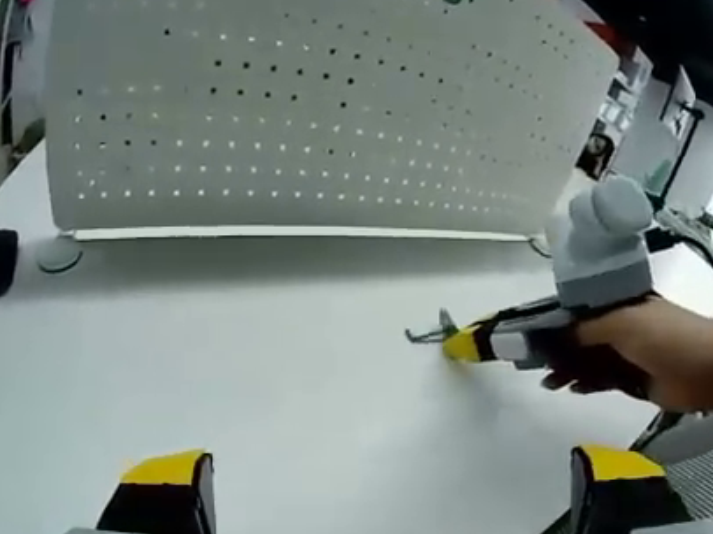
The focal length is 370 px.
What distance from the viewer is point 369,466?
215 millimetres

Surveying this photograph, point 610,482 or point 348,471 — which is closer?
point 610,482

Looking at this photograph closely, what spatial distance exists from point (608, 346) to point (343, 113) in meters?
0.313

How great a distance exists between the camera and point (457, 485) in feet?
0.696

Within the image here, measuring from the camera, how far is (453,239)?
1.711 ft

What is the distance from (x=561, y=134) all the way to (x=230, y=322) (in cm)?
51.4

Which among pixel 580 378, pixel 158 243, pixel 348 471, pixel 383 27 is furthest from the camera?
pixel 158 243

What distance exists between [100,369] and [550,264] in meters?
0.609

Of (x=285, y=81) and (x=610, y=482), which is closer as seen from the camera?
(x=610, y=482)

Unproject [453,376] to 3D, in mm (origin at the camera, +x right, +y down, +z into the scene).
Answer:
(82, 93, 299)

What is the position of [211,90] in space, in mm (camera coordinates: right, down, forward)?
(-133, -158, 290)

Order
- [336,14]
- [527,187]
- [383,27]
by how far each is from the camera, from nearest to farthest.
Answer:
[336,14] < [383,27] < [527,187]

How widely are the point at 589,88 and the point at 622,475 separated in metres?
0.568

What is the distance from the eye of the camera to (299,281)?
0.355 metres

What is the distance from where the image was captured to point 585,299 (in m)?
0.196

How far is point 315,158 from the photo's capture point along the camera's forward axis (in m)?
0.374

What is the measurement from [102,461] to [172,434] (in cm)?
5.3

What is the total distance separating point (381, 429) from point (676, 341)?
0.200 m

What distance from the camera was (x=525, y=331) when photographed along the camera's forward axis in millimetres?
227

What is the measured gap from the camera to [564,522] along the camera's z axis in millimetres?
200

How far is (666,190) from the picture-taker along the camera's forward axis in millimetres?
1526

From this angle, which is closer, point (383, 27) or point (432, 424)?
point (432, 424)

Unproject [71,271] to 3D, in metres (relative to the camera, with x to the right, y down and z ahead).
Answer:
(-0.272, 0.001, 0.277)
